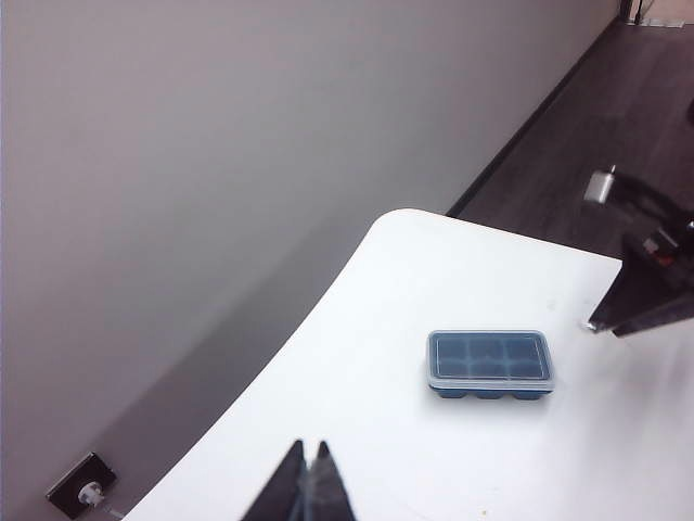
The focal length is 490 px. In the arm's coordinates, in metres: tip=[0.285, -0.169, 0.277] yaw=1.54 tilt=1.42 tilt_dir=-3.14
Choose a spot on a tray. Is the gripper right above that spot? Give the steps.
Tray: at (488, 392)
Going straight down, the gripper lands: below the picture
Gap right in the picture ~ 0.064 m
Gap up in the picture ~ 0.236 m
Picture right, in the arm's axes = (cos(yaw), sin(yaw)) = (cos(1.54), sin(1.54)) = (0.031, 1.000)
Picture up, in the arm's axes = (-sin(yaw), cos(yaw)) = (-1.000, 0.031)
Move = gap right * picture right + gap up * picture up = 0.064 * (0.031, 1.000) + 0.236 * (-1.000, 0.031) = (-0.234, 0.071) m
Goal = tip + move = (0.285, -0.169) + (-0.234, 0.071) = (0.051, -0.098) m
Distance to move = sqrt((-0.234)**2 + 0.071**2) = 0.245 m
Lined up (within 0.02 m)? 0.245 >= 0.02, so no
